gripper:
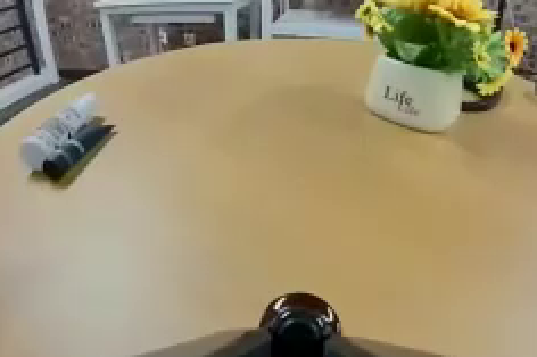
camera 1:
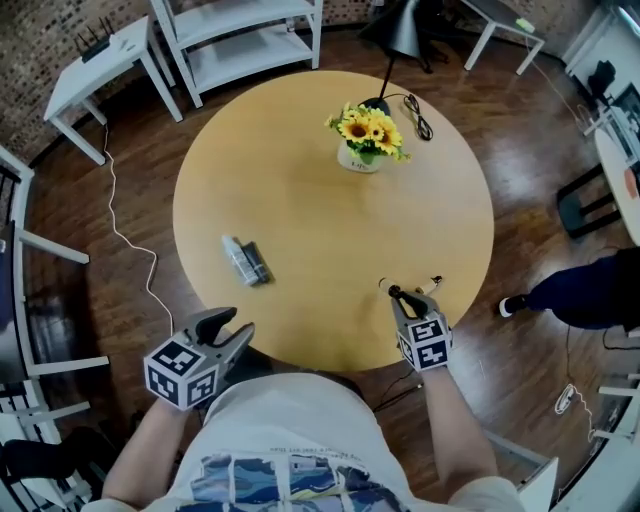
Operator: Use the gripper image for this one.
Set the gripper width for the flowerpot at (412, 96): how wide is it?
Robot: around 7.3cm
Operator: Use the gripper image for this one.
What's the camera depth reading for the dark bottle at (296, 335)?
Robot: around 10.7cm
